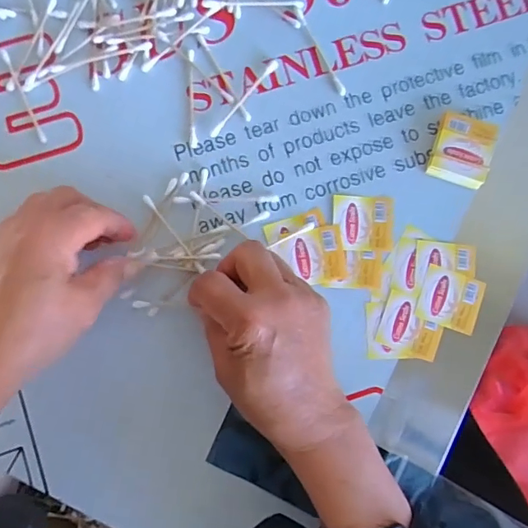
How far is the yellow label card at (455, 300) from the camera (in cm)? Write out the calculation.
Edge pixels: (420, 289), (480, 309)
True span ≈ 4.4 cm
Apparent span = sqrt((480 - 420)^2 + (309 - 289)^2) = 63 px
Focal length ≈ 490 px
Distance = focal length * true span / apparent span = 490 * 4.4 / 63 = 34.2 cm
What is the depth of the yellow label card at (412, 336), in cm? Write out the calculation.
Edge pixels: (367, 328), (443, 328)
True span ≈ 5.3 cm
Apparent span = 443 - 367 = 76 px
Distance = focal length * true span / apparent span = 490 * 5.3 / 76 = 34.2 cm
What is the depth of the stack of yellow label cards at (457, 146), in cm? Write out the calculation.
Edge pixels: (472, 117), (452, 183)
True span ≈ 5.0 cm
Apparent span = sqrt((472 - 452)^2 + (183 - 117)^2) = 69 px
Distance = focal length * true span / apparent span = 490 * 5.0 / 69 = 35.5 cm
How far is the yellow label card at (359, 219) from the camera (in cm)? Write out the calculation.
Edge pixels: (332, 221), (393, 221)
True span ≈ 4.4 cm
Apparent span = 393 - 332 = 61 px
Distance = focal length * true span / apparent span = 490 * 4.4 / 61 = 35.3 cm
